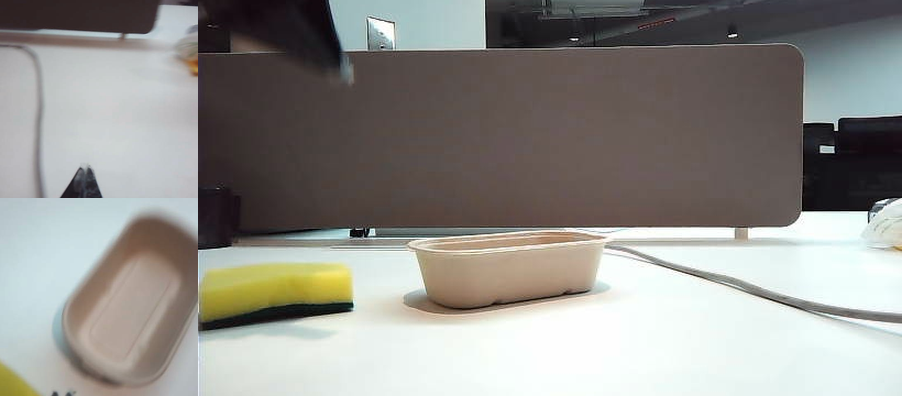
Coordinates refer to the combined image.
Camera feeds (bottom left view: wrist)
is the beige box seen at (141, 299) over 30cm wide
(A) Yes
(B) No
B

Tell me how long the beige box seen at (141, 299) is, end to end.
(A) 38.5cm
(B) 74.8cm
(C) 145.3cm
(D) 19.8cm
D

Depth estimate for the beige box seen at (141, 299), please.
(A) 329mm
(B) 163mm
A

